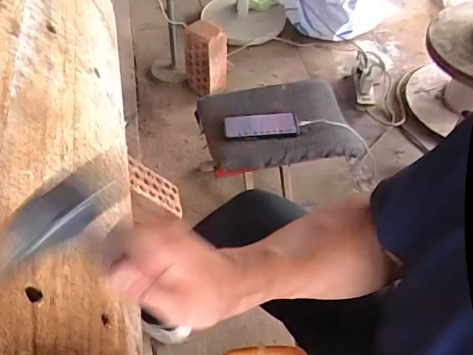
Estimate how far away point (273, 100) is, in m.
0.95
